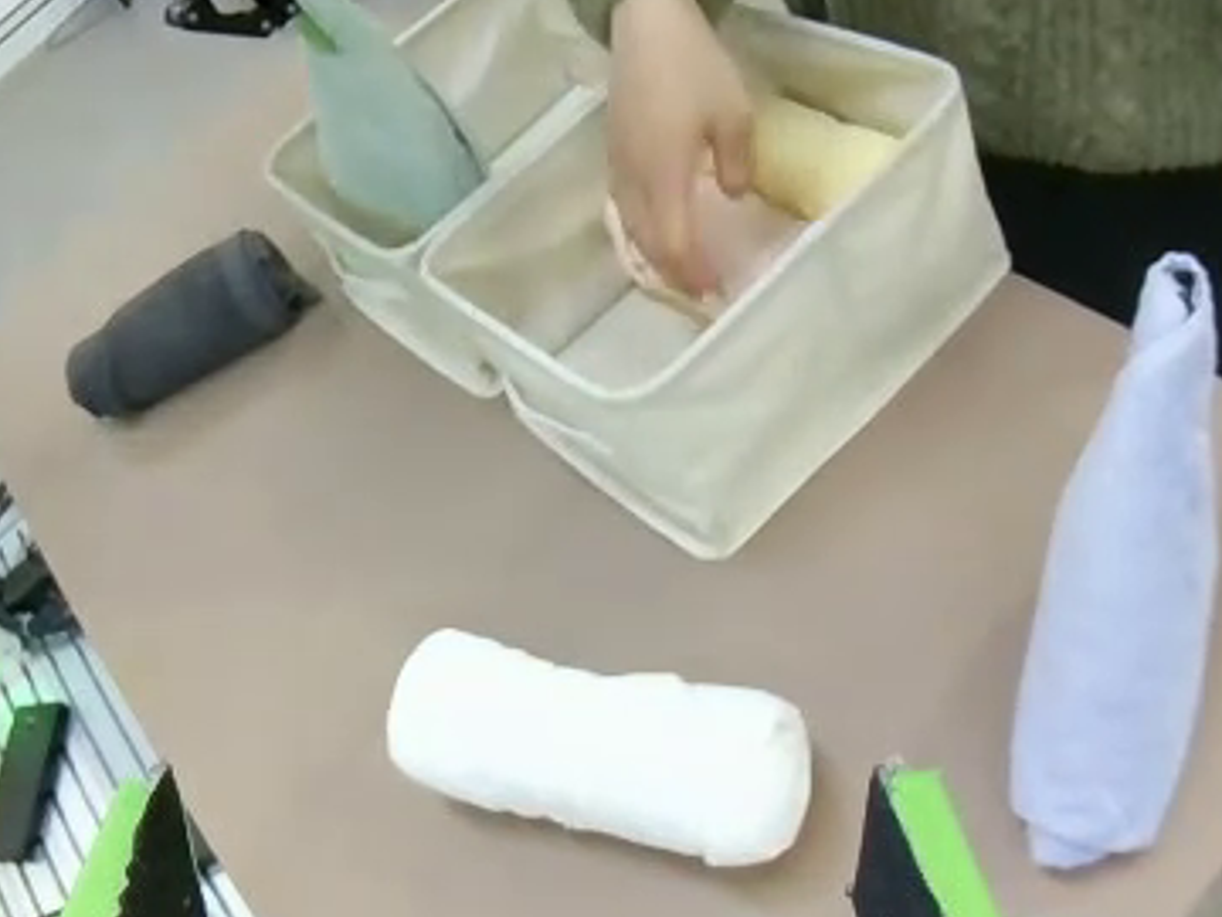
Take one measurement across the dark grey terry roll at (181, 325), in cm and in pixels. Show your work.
Actual size ~ 8.6 cm
Edge pixels: (153, 283), (211, 370)
Size in the image = sqrt((211 - 153)**2 + (370 - 283)**2) = 105 px
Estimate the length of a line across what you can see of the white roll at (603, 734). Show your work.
Actual size ~ 7.4 cm
Edge pixels: (585, 825), (615, 676)
Size in the image = sqrt((615 - 585)**2 + (825 - 676)**2) = 152 px
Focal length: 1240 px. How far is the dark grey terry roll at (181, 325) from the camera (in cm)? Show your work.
Depth = focal length * actual size / size in the image = 1240 * 8.6 / 105 = 101.6 cm
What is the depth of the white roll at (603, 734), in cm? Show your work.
Depth = focal length * actual size / size in the image = 1240 * 7.4 / 152 = 60.4 cm
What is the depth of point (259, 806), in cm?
72.6
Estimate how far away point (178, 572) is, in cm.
88.0
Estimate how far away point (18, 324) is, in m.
1.201
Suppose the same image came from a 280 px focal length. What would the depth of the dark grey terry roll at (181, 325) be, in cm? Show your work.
Depth = focal length * actual size / size in the image = 280 * 8.6 / 105 = 22.9 cm
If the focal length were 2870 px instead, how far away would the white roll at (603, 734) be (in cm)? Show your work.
Depth = focal length * actual size / size in the image = 2870 * 7.4 / 152 = 139.7 cm
